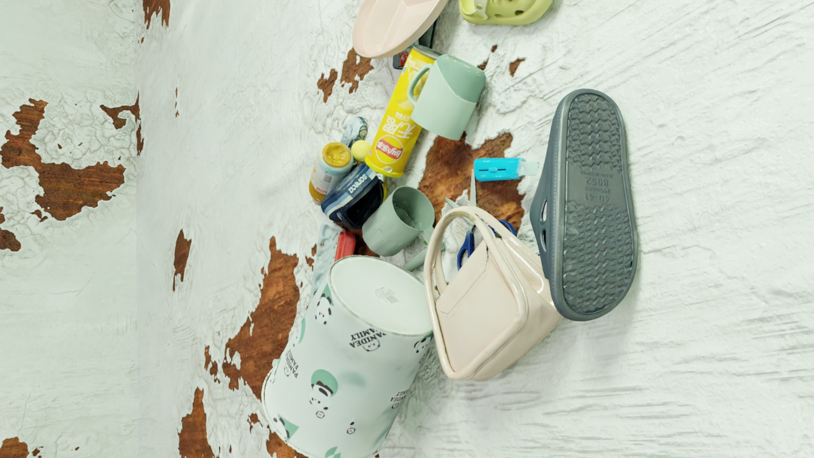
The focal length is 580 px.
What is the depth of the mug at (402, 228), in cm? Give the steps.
Edges: (418, 189), (383, 257)
Real size parallel to the image plane ≈ 12.6 cm
Size in pixels = √((418 − 383)² + (257 − 189)²) = 76 px
Depth = focal length × real size ÷ size in pixels = 580 × 12.6 ÷ 76 = 96.2 cm
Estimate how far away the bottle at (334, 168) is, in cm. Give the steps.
Edges: (349, 148), (309, 190)
Real size parallel to the image plane ≈ 11.4 cm
Size in pixels = √((349 − 309)² + (190 − 148)²) = 58 px
Depth = focal length × real size ÷ size in pixels = 580 × 11.4 ÷ 58 = 114.0 cm
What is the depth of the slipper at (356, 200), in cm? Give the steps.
Edges: (376, 172), (335, 223)
Real size parallel to the image plane ≈ 11.6 cm
Size in pixels = √((376 − 335)² + (223 − 172)²) = 65 px
Depth = focal length × real size ÷ size in pixels = 580 × 11.6 ÷ 65 = 103.5 cm
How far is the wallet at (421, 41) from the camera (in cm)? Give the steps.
Edges: (391, 66), (435, 29)
Real size parallel to the image plane ≈ 10.0 cm
Size in pixels = √((435 − 391)² + (66 − 29)²) = 57 px
Depth = focal length × real size ÷ size in pixels = 580 × 10.0 ÷ 57 = 101.8 cm
